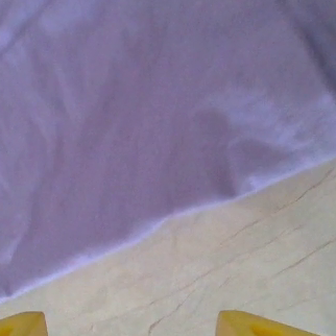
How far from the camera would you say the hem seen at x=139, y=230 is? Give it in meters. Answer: About 0.214 m.
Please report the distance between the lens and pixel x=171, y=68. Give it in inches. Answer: About 7.7 in.
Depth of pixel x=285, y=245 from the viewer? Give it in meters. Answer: About 0.197 m.
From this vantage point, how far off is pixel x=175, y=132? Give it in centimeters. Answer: About 20.1 cm.
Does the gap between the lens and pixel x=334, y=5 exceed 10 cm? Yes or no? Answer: Yes.
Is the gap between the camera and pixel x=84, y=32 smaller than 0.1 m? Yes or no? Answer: No.
